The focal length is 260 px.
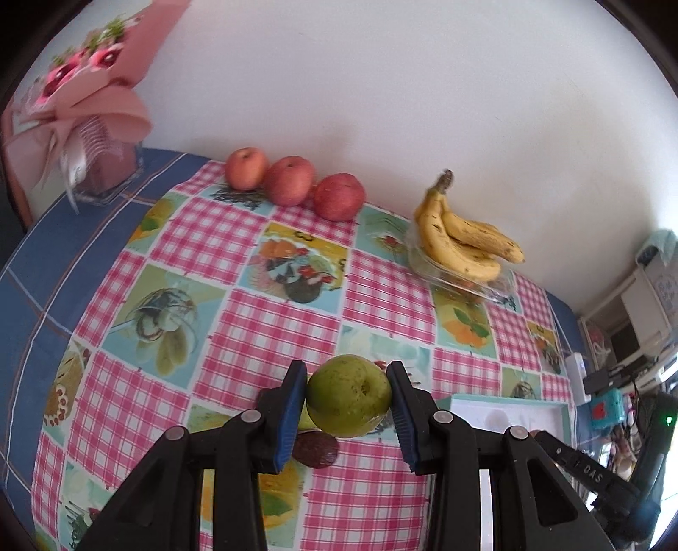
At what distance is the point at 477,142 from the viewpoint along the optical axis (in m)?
0.318

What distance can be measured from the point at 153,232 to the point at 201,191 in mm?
103

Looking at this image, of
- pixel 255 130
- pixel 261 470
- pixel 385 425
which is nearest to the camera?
pixel 261 470

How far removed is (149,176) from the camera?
1.033 feet

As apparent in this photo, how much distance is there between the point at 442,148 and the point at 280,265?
307 mm

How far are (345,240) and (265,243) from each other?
118mm

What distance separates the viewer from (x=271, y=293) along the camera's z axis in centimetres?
27.0

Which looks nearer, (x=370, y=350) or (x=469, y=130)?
(x=370, y=350)

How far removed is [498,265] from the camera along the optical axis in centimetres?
34.8

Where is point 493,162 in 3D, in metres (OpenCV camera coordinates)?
(0.249, -0.225, 0.336)

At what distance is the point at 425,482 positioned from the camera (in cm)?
20.8

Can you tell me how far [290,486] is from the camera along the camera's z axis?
0.177 meters

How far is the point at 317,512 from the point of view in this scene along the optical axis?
0.554 feet

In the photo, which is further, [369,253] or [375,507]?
[369,253]

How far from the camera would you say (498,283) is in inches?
13.51

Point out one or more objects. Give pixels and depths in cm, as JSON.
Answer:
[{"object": "green apple", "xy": [348, 395], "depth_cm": 9.2}]

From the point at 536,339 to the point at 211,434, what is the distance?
51.9 cm

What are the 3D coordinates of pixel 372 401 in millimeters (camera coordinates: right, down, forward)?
(11, 39, 93)
